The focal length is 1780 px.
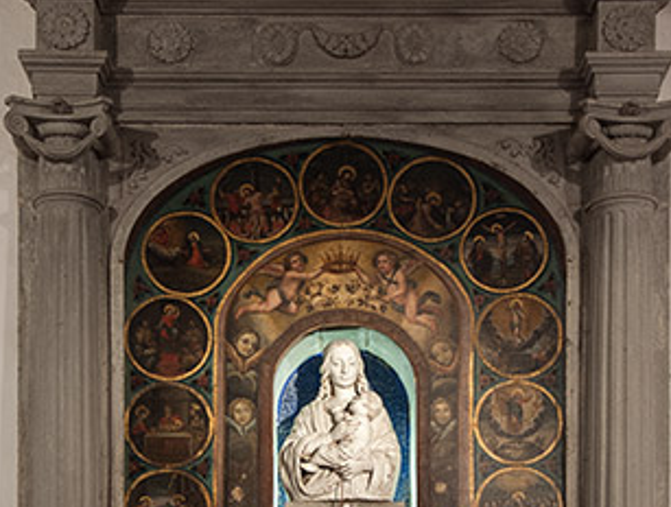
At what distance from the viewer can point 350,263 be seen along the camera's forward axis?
8.99m

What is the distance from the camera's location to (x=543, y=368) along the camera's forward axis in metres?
8.86

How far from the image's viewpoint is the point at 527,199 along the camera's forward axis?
8972 millimetres

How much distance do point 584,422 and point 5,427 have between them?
2.82 metres

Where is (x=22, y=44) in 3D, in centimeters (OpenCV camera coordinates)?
(-156, -104, 896)

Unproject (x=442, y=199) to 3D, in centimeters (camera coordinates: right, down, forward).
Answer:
(54, -27, 900)

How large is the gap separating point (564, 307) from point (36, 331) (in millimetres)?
2596

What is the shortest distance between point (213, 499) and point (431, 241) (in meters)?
1.69

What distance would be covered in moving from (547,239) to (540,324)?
1.41ft

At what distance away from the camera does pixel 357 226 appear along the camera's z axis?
8.98 meters

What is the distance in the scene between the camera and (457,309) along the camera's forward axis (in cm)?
892

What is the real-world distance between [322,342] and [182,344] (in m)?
0.71

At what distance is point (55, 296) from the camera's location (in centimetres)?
842

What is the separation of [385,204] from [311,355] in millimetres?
846

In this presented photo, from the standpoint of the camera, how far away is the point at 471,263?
29.3 ft

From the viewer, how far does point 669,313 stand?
344 inches

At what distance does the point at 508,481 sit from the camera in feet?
28.8

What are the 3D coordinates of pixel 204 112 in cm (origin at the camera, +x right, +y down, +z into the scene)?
(-64, -69, 881)
